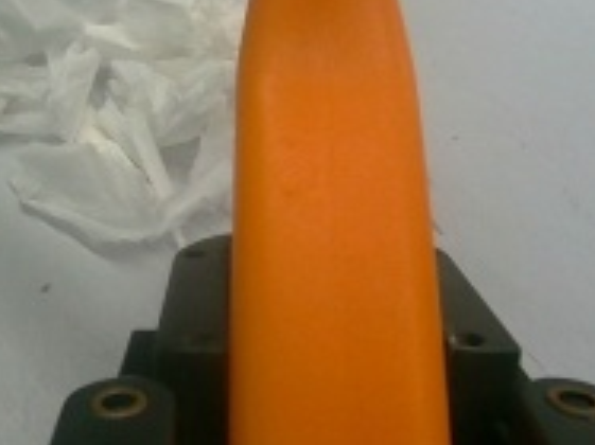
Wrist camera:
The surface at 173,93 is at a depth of 0.218 m.
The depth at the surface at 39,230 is 0.211 m.
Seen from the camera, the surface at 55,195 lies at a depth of 0.213 m.
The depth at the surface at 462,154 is 0.238 m.
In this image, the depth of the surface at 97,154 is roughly 0.210 m.
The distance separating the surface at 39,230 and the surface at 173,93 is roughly 0.060 m.
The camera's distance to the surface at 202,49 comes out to 0.217 m.
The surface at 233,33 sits 0.218 m from the camera.
